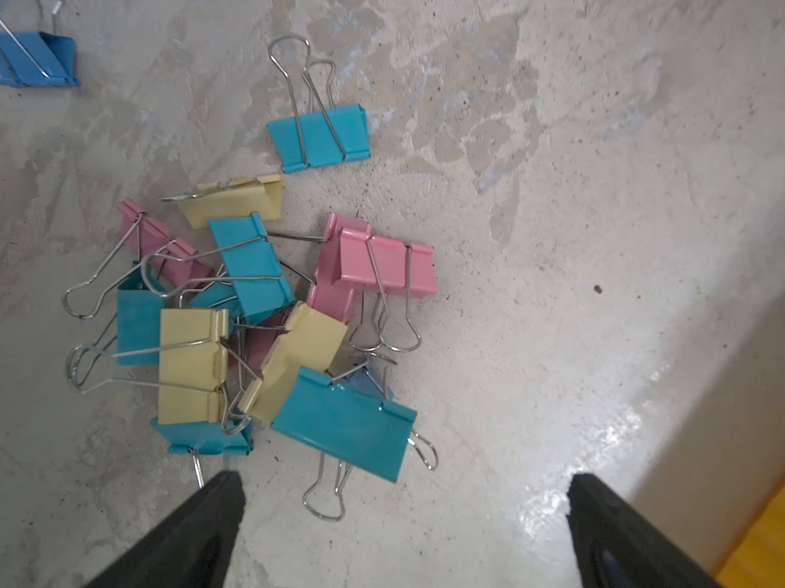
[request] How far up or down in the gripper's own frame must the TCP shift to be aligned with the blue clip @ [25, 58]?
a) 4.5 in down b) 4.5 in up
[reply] b
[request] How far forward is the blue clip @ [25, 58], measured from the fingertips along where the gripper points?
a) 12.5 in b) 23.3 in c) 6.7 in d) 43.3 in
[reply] c
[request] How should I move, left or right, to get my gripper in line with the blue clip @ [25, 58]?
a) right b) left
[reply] b
